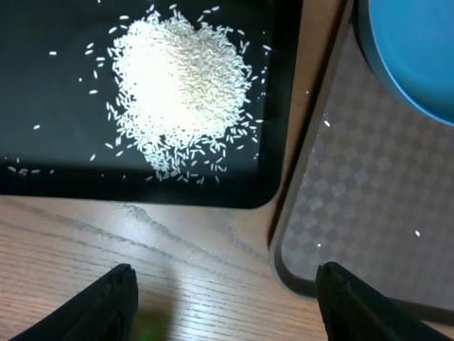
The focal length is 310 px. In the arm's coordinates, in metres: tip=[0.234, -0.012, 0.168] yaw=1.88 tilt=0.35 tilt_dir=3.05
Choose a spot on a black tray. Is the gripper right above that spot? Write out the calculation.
Black tray: pixel (0, 88)
Where the gripper would land: (194, 182)
Offset right in the picture ≈ -0.152 m
Offset up in the picture ≈ 0.077 m
Picture right, in the arm's axes = (cos(yaw), sin(yaw)) = (cos(1.88), sin(1.88)) = (-0.304, 0.953)
Picture up, in the arm's axes = (-sin(yaw), cos(yaw)) = (-0.953, -0.304)
Move = offset right × picture right + offset up × picture up = -0.152 × (-0.304, 0.953) + 0.077 × (-0.953, -0.304) = (-0.027, -0.168) m
Goal = tip + move = (0.234, -0.012) + (-0.027, -0.168) = (0.207, -0.180) m
Length of the move = √((-0.027)² + (-0.168)²) = 0.170 m
Lined up (within 0.02 m)? 0.170 ≥ 0.02, so no
